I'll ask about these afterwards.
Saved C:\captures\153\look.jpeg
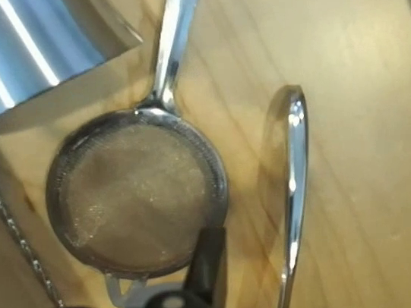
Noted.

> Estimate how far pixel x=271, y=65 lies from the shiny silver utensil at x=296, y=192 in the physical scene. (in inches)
About 2.3 inches apart.
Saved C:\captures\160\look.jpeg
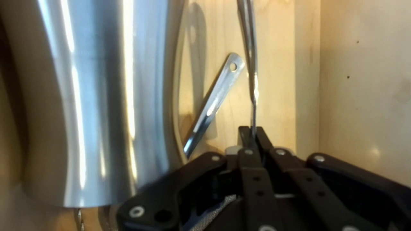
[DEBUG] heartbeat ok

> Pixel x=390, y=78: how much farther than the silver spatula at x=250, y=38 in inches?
Around 1.2 inches, I think.
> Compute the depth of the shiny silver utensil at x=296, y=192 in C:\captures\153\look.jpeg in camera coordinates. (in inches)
Maybe 10.1 inches.
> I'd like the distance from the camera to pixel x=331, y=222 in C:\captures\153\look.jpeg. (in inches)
Estimated at 10.4 inches.
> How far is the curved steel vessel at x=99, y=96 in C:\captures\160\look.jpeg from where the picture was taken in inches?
I'd say 3.7 inches.
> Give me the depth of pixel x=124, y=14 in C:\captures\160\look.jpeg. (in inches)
Pixel x=124, y=14 in C:\captures\160\look.jpeg sits about 3.6 inches away.
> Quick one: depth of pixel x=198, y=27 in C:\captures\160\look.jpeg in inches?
Estimated at 7.0 inches.
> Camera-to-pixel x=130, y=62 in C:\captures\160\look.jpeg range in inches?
Its depth is about 3.8 inches.
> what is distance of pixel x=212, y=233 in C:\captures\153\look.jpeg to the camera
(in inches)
Roughly 5.9 inches from the viewpoint.
